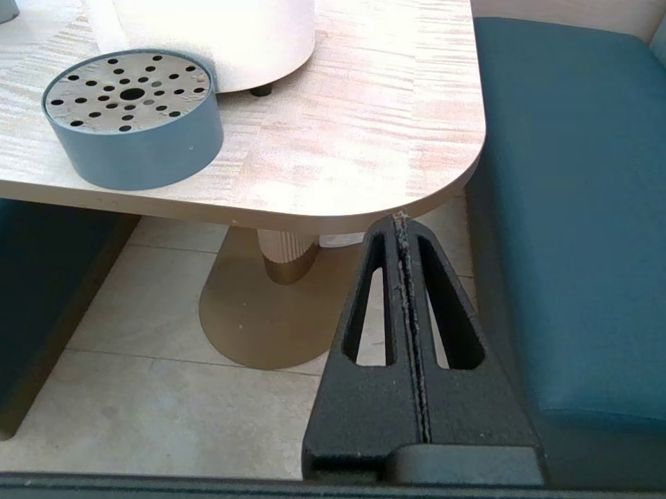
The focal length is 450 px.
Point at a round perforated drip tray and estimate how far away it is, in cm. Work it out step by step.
Position in the image: (127, 92)
Edge pixels: (45, 100), (210, 85)
Apparent span = √((210 − 45)² + (100 − 85)²) = 166 px
True span ≈ 11.5 cm
Depth = focal length × true span / apparent span = 450 × 11.5 / 166 = 31.2 cm
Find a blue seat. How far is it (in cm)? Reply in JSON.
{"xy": [636, 244], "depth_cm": 70.1}
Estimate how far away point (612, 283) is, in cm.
65.0
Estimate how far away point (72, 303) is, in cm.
98.4
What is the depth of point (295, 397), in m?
0.94
